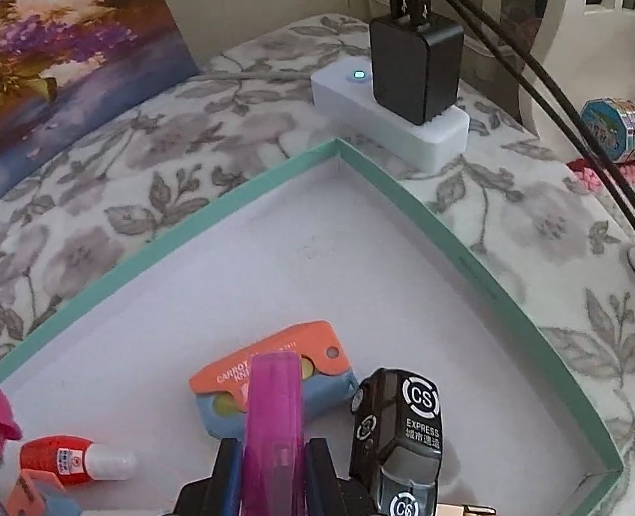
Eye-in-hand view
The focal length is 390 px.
1. When you look at this picture and think about how far things are from the camera, which would you say is nearer, the dark toy car located at (402, 444) or the red glue bottle located at (69, 462)?
Options: the red glue bottle | the dark toy car
the dark toy car
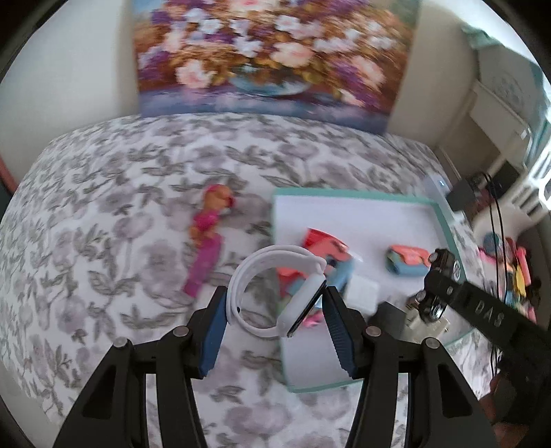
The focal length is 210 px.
2. When you look at this picture and think about how far things are from the camera, which would you say is nearer, the teal-rimmed white tray located at (348, 195) or the pink doll located at (208, 224)?
Options: the pink doll | the teal-rimmed white tray
the pink doll
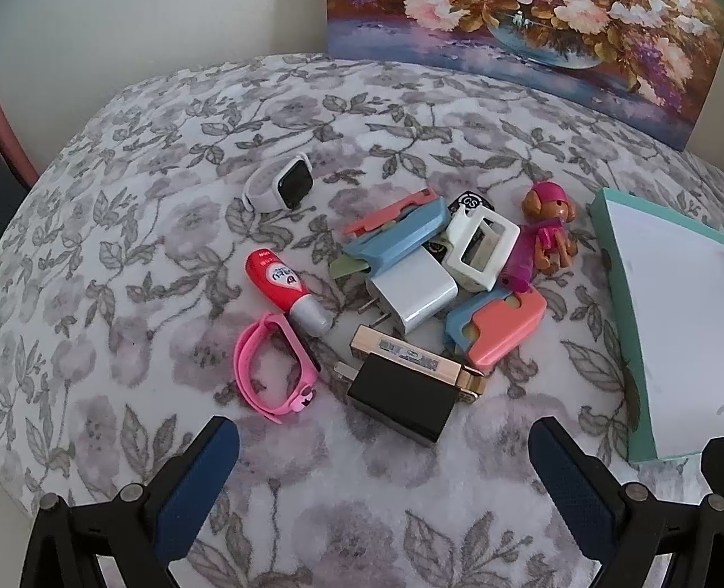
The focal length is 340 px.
3. When you look at this picture and think about how far things are from the camera, which would you say is nearer, the black charger located at (401, 401) or the pink wristband located at (273, 373)?
Options: the pink wristband | the black charger
the black charger
